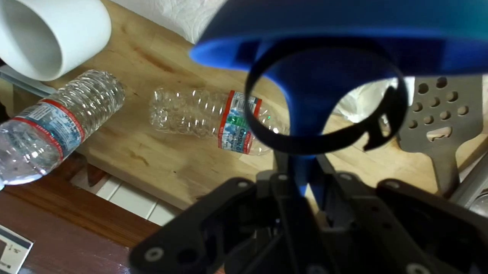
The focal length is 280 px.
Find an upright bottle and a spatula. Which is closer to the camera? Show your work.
Upright bottle: at (57, 121), depth ≈ 29.2 cm
Spatula: at (459, 123), depth ≈ 32.4 cm
Compare the depths: 29.2 < 32.4
Answer: upright bottle
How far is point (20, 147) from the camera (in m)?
0.26
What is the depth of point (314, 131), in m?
0.13
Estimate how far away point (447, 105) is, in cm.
31.0
